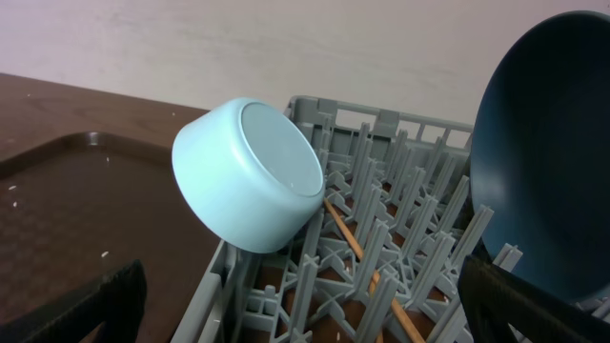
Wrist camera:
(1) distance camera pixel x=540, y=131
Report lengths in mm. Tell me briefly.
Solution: Close to 271 mm.
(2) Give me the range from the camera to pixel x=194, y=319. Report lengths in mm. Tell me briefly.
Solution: Estimated at 149 mm.
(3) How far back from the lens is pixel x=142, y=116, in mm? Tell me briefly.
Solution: Depth: 554 mm.
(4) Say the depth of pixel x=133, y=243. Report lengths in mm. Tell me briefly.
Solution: Maybe 303 mm.
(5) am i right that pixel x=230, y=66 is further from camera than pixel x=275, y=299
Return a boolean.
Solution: true
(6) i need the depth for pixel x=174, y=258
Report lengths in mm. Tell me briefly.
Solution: Its depth is about 294 mm.
